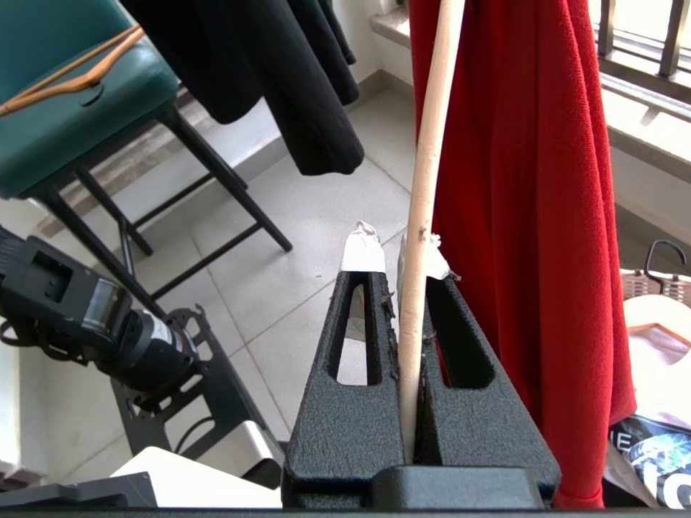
Taking the surface at column 104, row 471 as the reference, the surface at column 382, row 134 is farther away by 0.39 m.
The surface at column 654, row 276 and the surface at column 123, row 241 differ in depth, and the closer of them is the surface at column 654, row 276.
In this image, the depth of the surface at column 259, row 367 is roughly 1.21 m.
In the comparison between the surface at column 643, row 199 and the surface at column 70, row 193, the closer to the camera is the surface at column 643, row 199.
The distance from the surface at column 382, row 134 to the surface at column 259, row 367 is 0.89 m.
